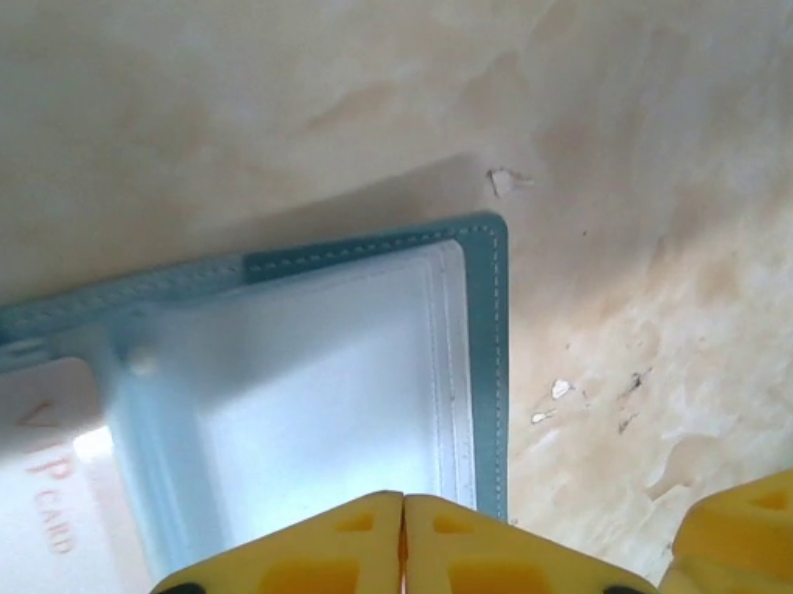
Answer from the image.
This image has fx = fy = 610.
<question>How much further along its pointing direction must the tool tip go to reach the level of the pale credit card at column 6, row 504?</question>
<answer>0.7 centimeters</answer>
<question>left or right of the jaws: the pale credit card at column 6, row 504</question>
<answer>Left</answer>
